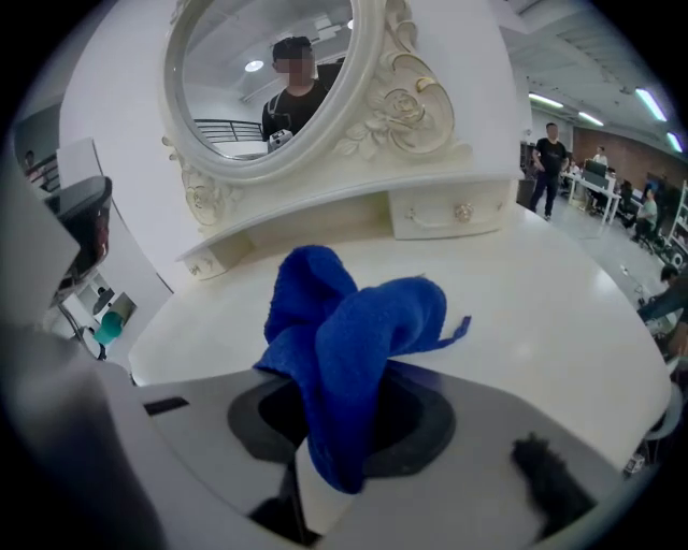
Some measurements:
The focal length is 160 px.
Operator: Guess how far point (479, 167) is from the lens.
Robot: 0.213 metres.
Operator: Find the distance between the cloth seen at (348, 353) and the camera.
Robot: 0.070 metres.
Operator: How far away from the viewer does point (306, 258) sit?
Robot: 0.093 metres.
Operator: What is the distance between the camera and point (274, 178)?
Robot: 0.285 metres.
